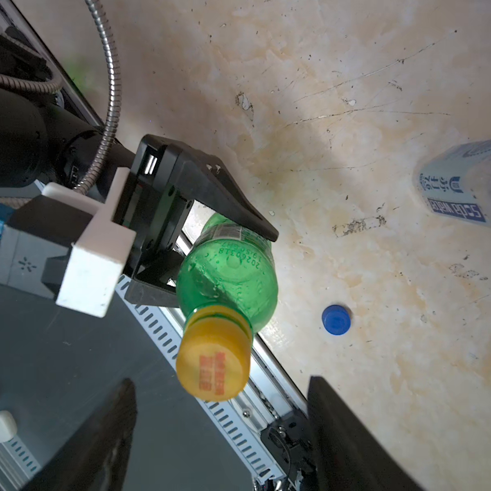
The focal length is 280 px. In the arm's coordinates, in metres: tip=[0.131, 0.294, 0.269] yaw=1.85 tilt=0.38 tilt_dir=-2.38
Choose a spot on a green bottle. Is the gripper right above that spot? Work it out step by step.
Green bottle: at (227, 273)
Where the gripper would land: (228, 382)
Offset right in the image ≈ -0.010 m
Offset up in the image ≈ 0.028 m
Image right, in the arm's axes = (cos(yaw), sin(yaw)) = (cos(1.85), sin(1.85)) = (-0.276, 0.961)
Image up, in the arm's axes = (-sin(yaw), cos(yaw)) = (-0.961, -0.276)
Move = offset right × image right + offset up × image up = -0.010 × (-0.276, 0.961) + 0.028 × (-0.961, -0.276) = (-0.024, -0.017) m
New position = tip + move = (0.131, 0.294) + (-0.024, -0.017) = (0.107, 0.277) m
Length of the move = √((-0.024)² + (-0.017)²) = 0.029 m
Lined up (within 0.02 m)? 0.029 ≥ 0.02, so no
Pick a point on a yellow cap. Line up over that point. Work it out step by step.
Yellow cap: at (213, 361)
Where the gripper would land: (228, 382)
Offset right in the image ≈ -0.006 m
Offset up in the image ≈ 0.008 m
Image right, in the arm's axes = (cos(yaw), sin(yaw)) = (cos(1.85), sin(1.85)) = (-0.276, 0.961)
Image up, in the arm's axes = (-sin(yaw), cos(yaw)) = (-0.961, -0.276)
Move = offset right × image right + offset up × image up = -0.006 × (-0.276, 0.961) + 0.008 × (-0.961, -0.276) = (-0.006, -0.008) m
New position = tip + move = (0.131, 0.294) + (-0.006, -0.008) = (0.125, 0.286) m
Length of the move = √((-0.006)² + (-0.008)²) = 0.010 m
Lined up before the move (within 0.02 m)? 0.010 < 0.02, so yes
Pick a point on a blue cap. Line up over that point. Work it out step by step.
Blue cap: at (336, 319)
Where the gripper would land: (228, 382)
Offset right in the image ≈ 0.091 m
Offset up in the image ≈ -0.068 m, ignoring height (the point only appears above the landing spot because of the viewpoint)
Image right, in the arm's axes = (cos(yaw), sin(yaw)) = (cos(1.85), sin(1.85)) = (-0.276, 0.961)
Image up, in the arm's axes = (-sin(yaw), cos(yaw)) = (-0.961, -0.276)
Move = offset right × image right + offset up × image up = 0.091 × (-0.276, 0.961) + (-0.068) × (-0.961, -0.276) = (0.040, 0.106) m
New position = tip + move = (0.131, 0.294) + (0.040, 0.106) = (0.171, 0.400) m
Length of the move = √(0.040² + 0.106²) = 0.113 m
Lined up before the move (within 0.02 m)? 0.113 ≥ 0.02, so no
